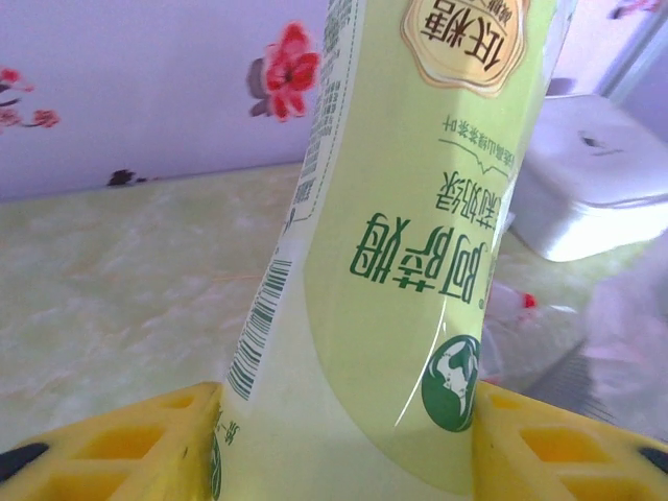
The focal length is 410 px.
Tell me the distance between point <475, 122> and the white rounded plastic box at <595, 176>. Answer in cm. Estimated: 51.0 cm.
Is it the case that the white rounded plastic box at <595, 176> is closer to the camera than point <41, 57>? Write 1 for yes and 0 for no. 0
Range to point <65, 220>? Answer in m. Roughly 0.431 m from the viewpoint.
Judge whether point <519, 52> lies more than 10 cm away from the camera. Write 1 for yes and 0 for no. 0
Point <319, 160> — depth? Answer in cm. About 8.1 cm.
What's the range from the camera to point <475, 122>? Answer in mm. Close to 77 mm.
